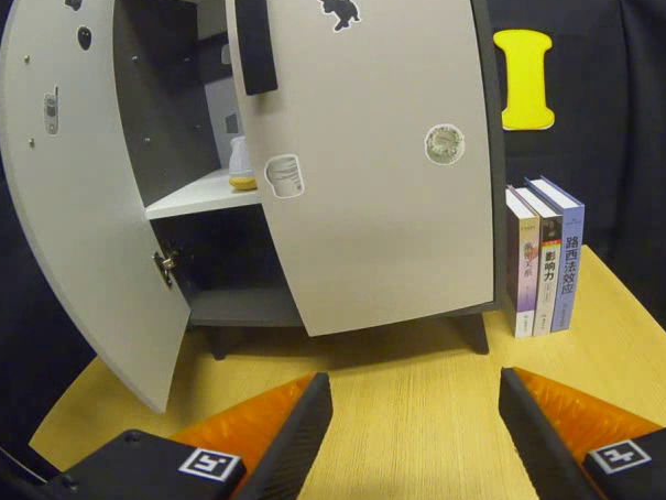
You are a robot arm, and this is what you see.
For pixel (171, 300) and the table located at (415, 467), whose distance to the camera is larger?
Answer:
Pixel (171, 300)
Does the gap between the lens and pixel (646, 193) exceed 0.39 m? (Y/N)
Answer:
Y
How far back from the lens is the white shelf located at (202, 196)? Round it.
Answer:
Roughly 0.47 m
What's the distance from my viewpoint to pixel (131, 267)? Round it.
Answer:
Roughly 0.42 m
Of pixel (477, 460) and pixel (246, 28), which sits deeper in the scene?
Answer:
Pixel (477, 460)
